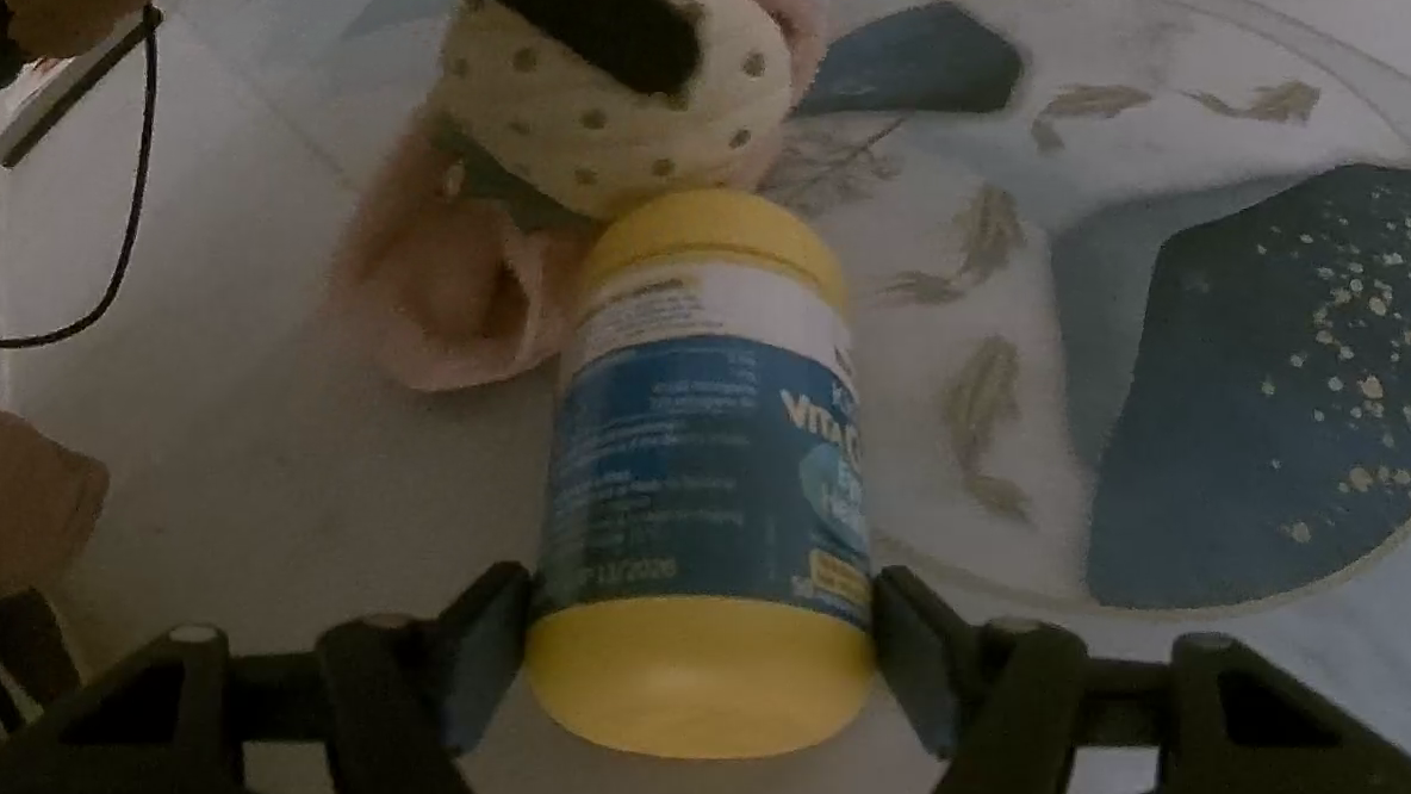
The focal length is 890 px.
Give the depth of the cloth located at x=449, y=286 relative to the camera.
In camera coordinates, the cloth located at x=449, y=286 has a depth of 231 mm.
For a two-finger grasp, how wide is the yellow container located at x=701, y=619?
The yellow container located at x=701, y=619 measures 49 mm across.
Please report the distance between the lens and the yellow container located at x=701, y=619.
The yellow container located at x=701, y=619 appears at a camera distance of 116 mm.
